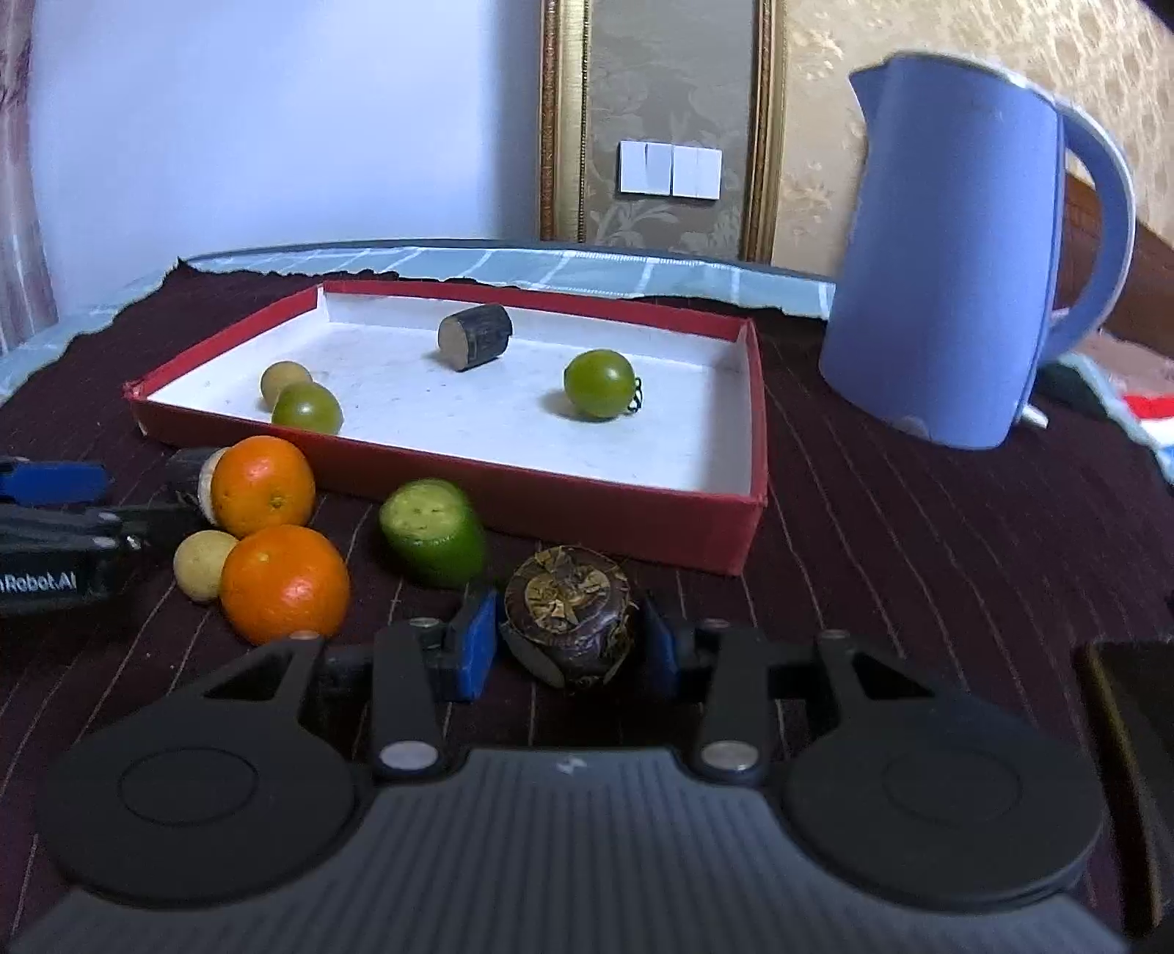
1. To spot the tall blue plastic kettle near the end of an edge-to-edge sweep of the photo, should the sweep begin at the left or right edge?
left
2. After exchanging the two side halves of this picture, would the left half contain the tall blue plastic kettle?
yes
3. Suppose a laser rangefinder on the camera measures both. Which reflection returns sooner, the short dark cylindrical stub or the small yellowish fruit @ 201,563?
the small yellowish fruit
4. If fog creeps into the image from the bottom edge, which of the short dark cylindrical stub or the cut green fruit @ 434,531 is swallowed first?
the cut green fruit
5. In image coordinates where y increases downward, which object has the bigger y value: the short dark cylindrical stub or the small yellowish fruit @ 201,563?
the small yellowish fruit
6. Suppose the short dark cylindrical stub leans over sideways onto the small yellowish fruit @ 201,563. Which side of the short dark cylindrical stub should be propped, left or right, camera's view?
left
